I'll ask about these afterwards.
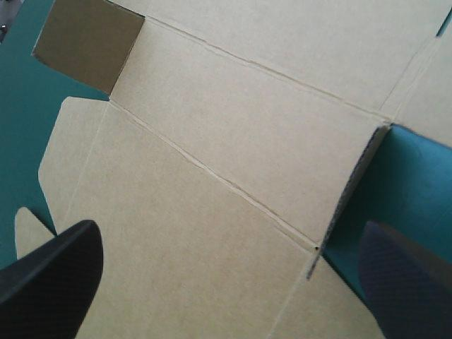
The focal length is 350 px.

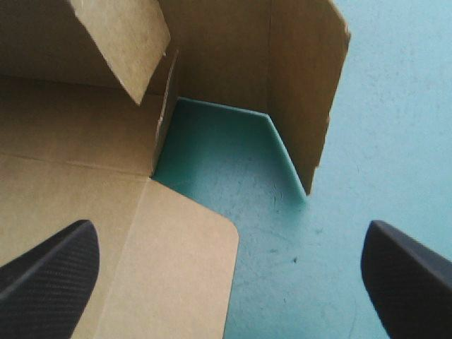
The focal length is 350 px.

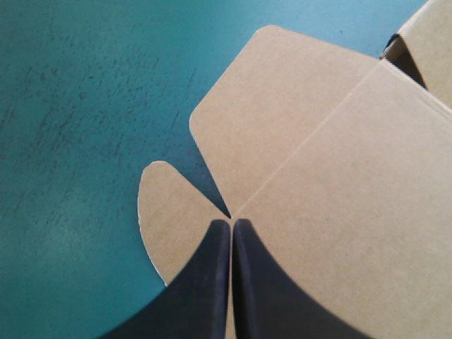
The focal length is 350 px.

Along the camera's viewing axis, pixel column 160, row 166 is 369 millimeters out.
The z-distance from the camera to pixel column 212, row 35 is 399 millimeters.
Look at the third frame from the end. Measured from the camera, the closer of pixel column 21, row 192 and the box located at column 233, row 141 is the box located at column 233, row 141.
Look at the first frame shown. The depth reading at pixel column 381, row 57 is 229 millimeters.
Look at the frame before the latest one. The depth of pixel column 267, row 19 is 235 millimeters.
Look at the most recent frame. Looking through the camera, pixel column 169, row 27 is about 410 millimeters away.
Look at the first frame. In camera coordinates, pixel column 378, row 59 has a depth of 230 millimeters.
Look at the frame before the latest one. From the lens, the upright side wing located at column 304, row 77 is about 222 millimeters away.
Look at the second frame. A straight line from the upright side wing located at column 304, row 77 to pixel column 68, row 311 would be 180 millimeters long.
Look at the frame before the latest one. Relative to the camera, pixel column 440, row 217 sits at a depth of 263 millimeters.
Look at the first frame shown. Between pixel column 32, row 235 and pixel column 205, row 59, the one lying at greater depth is pixel column 32, row 235.
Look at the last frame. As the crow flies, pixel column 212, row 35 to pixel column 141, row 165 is 168 millimeters.
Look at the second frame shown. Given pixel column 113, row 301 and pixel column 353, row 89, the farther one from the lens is pixel column 353, row 89.
